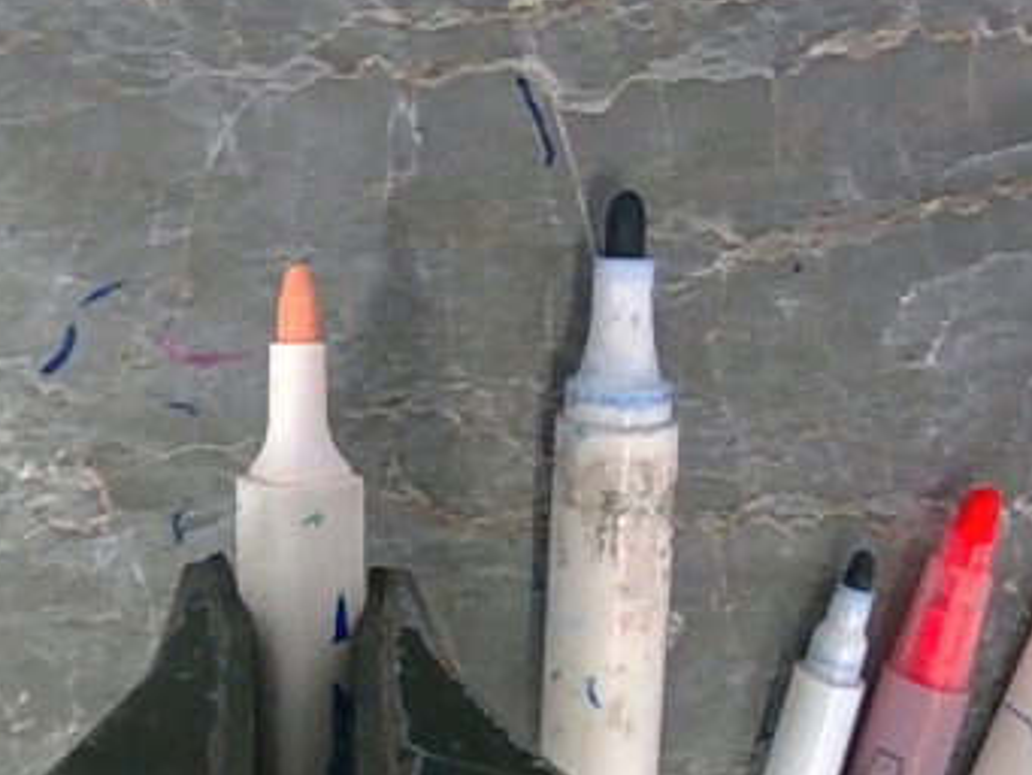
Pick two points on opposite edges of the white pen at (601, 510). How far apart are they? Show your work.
Actual span: about 1.4 cm
Edges: (553, 508), (671, 515)
Span in the image = sqrt((671 - 553)^2 + (515 - 508)^2) = 118 px
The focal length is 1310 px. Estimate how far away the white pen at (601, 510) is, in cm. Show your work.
Depth = focal length * actual span / span in the image = 1310 * 1.4 / 118 = 15.5 cm
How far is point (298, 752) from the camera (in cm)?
12.7
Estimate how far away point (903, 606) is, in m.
0.17
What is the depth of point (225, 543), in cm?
16.6
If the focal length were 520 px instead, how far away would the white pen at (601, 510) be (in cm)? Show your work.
Depth = focal length * actual span / span in the image = 520 * 1.4 / 118 = 6.2 cm
